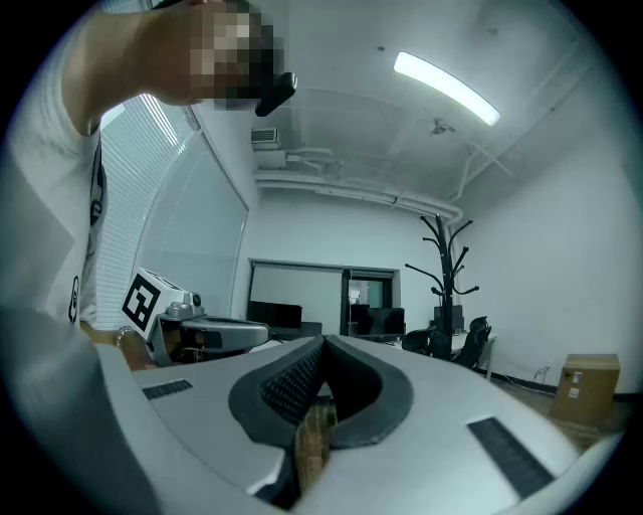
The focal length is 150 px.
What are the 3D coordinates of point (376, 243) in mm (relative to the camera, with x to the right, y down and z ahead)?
(794, -199, 2277)

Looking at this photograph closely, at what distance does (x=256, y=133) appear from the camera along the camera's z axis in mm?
1524

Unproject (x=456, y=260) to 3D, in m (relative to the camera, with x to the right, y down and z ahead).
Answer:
(2.463, 0.061, 2.317)

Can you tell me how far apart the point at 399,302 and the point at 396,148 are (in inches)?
95.23

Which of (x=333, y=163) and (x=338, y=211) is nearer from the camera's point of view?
(x=333, y=163)

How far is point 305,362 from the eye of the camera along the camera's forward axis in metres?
0.075

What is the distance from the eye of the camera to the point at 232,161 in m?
1.302

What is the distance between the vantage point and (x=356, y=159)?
2.294 m

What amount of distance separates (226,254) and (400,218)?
2.669 metres

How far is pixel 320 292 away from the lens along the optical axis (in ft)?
6.962

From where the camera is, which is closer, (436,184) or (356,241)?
(356,241)

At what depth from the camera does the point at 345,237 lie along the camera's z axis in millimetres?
2241

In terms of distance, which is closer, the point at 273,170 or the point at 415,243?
the point at 273,170

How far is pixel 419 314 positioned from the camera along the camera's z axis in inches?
81.72

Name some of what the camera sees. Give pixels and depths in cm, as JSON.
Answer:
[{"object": "coat stand", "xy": [447, 277], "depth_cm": 59.9}]

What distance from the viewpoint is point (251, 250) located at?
2.042 metres

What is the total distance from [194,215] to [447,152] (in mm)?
3563

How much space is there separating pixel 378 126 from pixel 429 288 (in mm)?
2655
